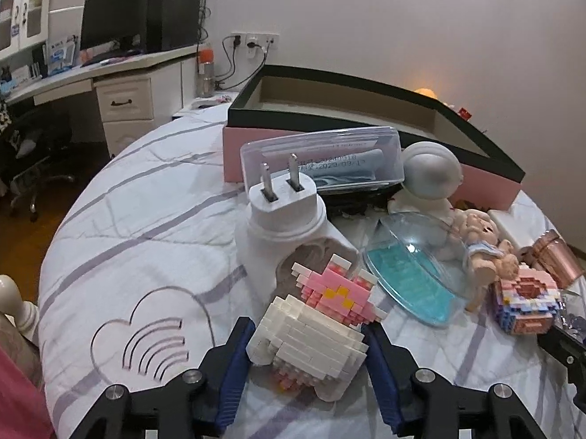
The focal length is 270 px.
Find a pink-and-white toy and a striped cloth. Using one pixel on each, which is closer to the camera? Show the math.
Pink-and-white toy: at (308, 341), depth ≈ 9.6 cm
Striped cloth: at (143, 283), depth ≈ 12.4 cm
Compare the depths: 9.6 < 12.4
Closer to the camera: pink-and-white toy
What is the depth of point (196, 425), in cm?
6.0
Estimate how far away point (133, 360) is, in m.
0.096
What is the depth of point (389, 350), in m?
0.090
